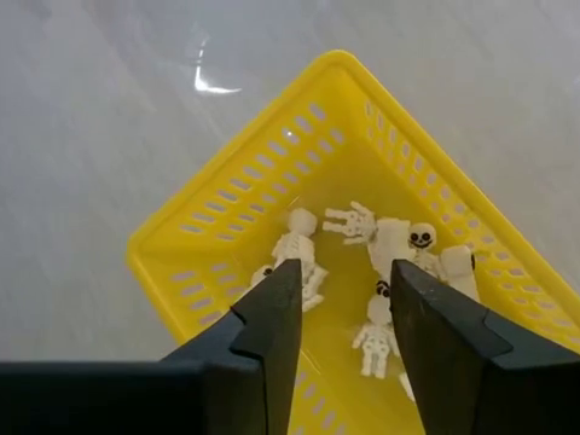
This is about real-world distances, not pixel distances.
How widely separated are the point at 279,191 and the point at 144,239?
60 mm

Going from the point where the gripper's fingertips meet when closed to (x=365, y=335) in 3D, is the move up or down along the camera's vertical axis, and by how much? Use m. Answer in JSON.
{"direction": "down", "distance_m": 0.032}

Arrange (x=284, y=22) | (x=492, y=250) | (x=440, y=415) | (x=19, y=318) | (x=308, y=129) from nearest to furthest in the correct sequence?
1. (x=440, y=415)
2. (x=492, y=250)
3. (x=308, y=129)
4. (x=284, y=22)
5. (x=19, y=318)

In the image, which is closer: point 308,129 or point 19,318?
point 308,129

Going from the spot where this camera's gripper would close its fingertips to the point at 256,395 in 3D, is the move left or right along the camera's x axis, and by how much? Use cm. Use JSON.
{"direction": "left", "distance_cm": 2.3}

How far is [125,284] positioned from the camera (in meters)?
0.23

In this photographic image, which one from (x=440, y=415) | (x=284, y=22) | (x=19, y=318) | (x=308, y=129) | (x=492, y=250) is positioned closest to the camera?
(x=440, y=415)

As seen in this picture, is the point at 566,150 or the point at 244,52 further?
the point at 244,52

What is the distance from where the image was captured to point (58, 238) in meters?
0.24

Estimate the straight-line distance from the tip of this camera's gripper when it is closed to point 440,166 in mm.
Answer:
48

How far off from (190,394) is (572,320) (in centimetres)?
12.1

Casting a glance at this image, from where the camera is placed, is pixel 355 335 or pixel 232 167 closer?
pixel 232 167

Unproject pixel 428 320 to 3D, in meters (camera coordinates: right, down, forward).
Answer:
(0.029, 0.021, 0.080)

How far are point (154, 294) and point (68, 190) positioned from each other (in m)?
0.13

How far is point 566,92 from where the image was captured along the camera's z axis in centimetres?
16.0

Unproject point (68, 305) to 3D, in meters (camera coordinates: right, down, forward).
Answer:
(-0.128, 0.051, 0.237)

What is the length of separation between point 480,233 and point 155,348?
0.17 metres

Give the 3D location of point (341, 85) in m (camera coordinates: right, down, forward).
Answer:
(0.019, -0.048, 0.144)

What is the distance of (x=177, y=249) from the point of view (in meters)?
0.17

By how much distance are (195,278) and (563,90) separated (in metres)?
0.18

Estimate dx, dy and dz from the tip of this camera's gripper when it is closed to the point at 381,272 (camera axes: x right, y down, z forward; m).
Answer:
(0.020, 0.005, 0.056)

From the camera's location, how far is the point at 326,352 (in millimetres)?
180

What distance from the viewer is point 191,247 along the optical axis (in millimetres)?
172

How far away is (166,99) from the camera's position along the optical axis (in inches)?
8.83

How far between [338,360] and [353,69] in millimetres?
123

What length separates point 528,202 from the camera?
0.16 meters

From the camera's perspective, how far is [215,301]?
17.0 cm
